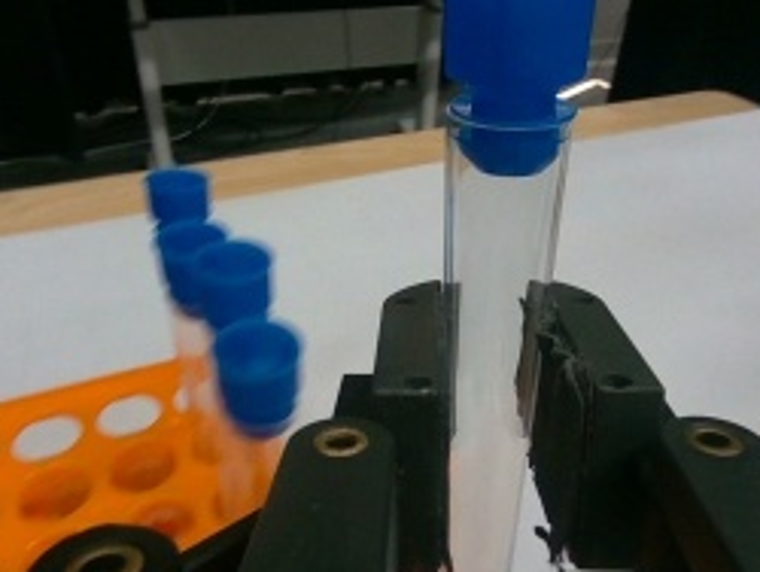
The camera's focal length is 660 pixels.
### width of the blue cap seen at <256, 345>? Answer in inches. Number only.
0.5

### How long is the blue cap seen at <256, 345> in actual size? Answer in inches. Number only.
0.9

### What's the camera depth reading for the test tube seen at <518, 10>? Answer in inches. Number only.
2.2

